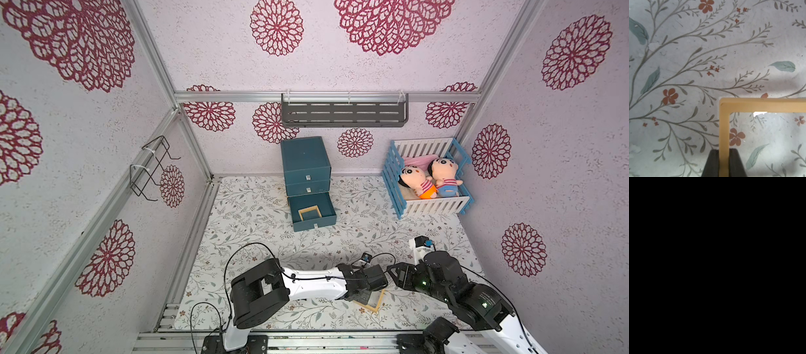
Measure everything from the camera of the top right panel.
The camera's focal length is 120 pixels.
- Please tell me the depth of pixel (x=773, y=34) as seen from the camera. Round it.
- Approximately 12 cm.
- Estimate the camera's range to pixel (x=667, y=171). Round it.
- Approximately 12 cm.
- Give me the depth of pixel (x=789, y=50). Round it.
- Approximately 12 cm.
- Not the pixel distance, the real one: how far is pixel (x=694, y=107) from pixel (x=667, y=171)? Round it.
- Approximately 6 cm.
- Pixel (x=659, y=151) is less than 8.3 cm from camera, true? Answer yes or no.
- No.
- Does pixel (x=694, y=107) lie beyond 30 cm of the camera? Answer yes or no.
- No.
